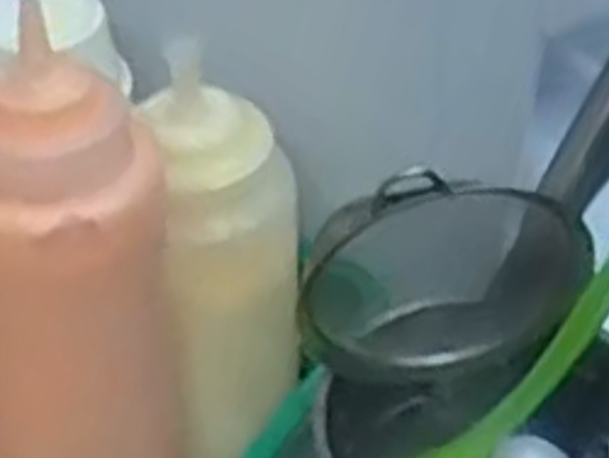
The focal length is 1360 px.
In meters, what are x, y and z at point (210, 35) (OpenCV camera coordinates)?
(-0.044, -0.092, 0.642)

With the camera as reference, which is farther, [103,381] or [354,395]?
[354,395]

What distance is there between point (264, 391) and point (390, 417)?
0.055 metres

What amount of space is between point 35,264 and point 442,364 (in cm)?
17.8

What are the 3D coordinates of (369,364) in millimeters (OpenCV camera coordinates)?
(25, 52, 532)

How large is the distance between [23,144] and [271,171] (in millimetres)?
127

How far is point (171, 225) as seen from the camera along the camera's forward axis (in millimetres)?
514

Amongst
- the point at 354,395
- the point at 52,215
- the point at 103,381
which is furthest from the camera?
the point at 354,395

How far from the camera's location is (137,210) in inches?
18.60

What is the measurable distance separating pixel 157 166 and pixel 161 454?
5.26 inches

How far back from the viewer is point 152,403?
531 millimetres

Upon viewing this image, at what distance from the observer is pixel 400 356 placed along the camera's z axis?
1.753 feet

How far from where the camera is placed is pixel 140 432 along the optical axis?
532 millimetres

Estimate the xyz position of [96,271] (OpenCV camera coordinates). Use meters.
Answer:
(-0.070, 0.014, 0.455)

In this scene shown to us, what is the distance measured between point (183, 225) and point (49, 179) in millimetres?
91

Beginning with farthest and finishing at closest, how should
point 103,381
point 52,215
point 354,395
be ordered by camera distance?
1. point 354,395
2. point 103,381
3. point 52,215

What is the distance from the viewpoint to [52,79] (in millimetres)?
435

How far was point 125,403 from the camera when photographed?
0.515 metres

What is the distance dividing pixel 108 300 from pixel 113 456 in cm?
8.3

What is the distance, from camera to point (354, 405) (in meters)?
0.560

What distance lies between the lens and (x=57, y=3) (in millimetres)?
551

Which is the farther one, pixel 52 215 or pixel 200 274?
pixel 200 274
